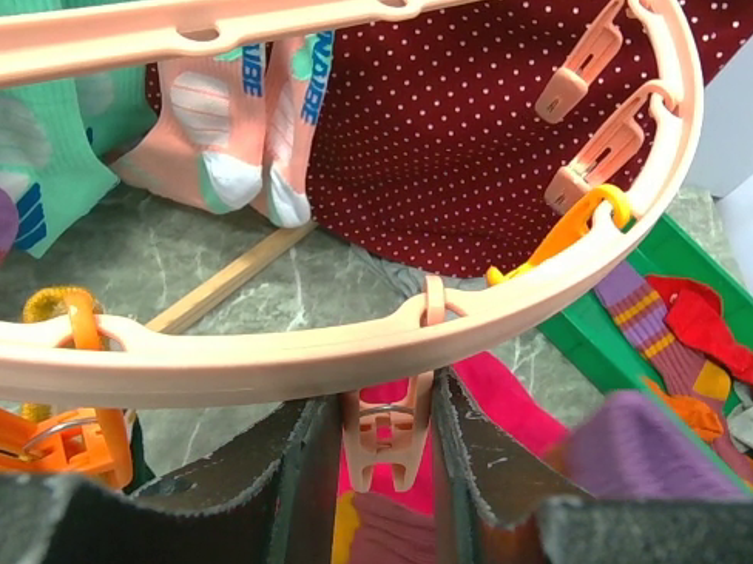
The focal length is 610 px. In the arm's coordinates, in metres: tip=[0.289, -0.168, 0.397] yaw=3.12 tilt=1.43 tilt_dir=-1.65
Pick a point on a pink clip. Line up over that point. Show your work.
Pink clip: at (388, 432)
Going straight down, the gripper lands at: (390, 377)
Offset right in the image ≈ 0.001 m
Offset up in the image ≈ -0.012 m
Image right, in the arm's axes = (cos(yaw), sin(yaw)) = (cos(3.12), sin(3.12)) = (-1.000, 0.022)
Image up, in the arm's axes = (-sin(yaw), cos(yaw)) = (-0.022, -1.000)
Move = offset right * image right + offset up * image up = 0.001 * (-1.000, 0.022) + (-0.012) * (-0.022, -1.000) = (-0.001, 0.012) m
Goal = tip + move = (0.289, -0.168) + (-0.001, 0.012) = (0.288, -0.156) m
Length of the move = sqrt((-0.001)^2 + 0.012^2) = 0.012 m
Already lined up (within 0.02 m)? 0.012 < 0.02, so yes
